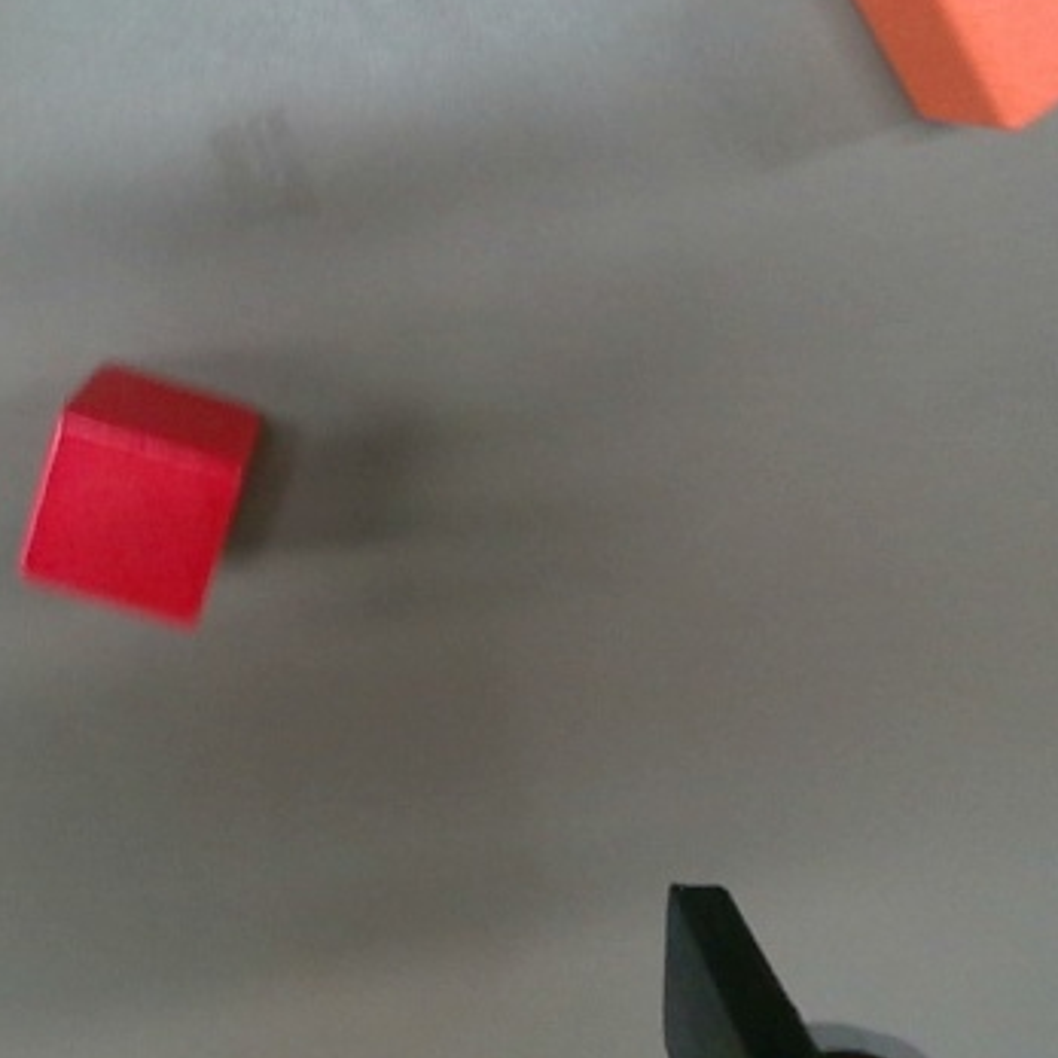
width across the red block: 4.9 cm.
